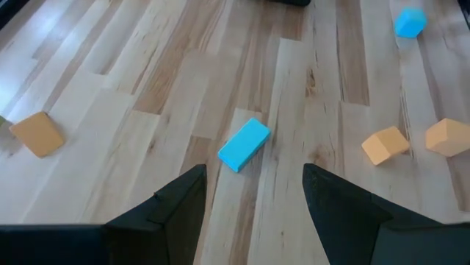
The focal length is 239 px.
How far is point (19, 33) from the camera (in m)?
0.343
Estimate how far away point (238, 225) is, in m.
0.239
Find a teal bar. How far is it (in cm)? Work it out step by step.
Location: (243, 144)
Edges: (226, 164), (261, 123)
Size in pixels = √((261 - 226)² + (164 - 123)²) = 54 px
Actual size ≈ 6.3 cm
Distance = focal length · actual size / size in pixels = 239 · 6.3 / 54 = 27.9 cm
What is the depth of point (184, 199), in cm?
7.3
